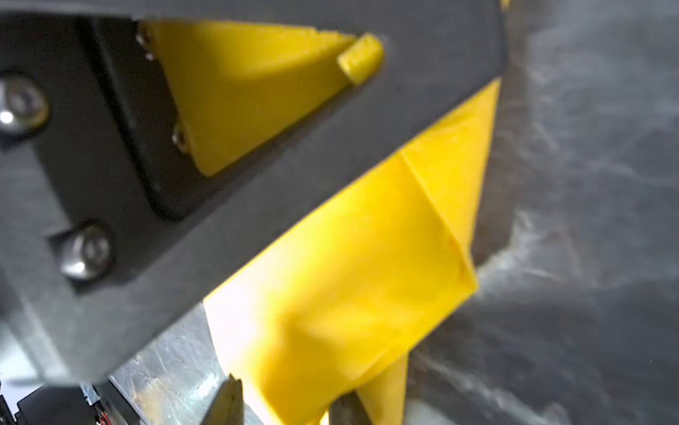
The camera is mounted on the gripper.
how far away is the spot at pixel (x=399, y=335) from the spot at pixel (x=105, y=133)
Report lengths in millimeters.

about 64 mm

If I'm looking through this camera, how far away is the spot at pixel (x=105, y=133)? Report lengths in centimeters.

about 5.9 cm

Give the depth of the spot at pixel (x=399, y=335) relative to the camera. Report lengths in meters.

about 0.081 m

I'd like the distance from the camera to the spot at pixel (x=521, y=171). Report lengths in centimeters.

about 6.7 cm

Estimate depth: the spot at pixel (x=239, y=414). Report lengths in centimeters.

about 8.6 cm

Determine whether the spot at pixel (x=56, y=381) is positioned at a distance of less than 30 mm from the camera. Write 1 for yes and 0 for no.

0

